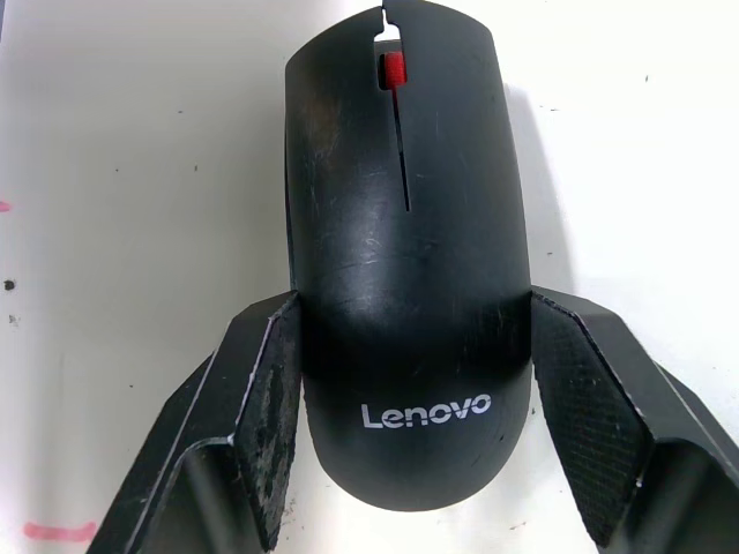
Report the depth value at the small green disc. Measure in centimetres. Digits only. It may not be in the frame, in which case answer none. none
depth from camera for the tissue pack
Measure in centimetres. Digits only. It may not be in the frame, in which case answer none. none
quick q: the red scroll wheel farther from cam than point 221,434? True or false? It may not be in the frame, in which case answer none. true
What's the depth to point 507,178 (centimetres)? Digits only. 10.0
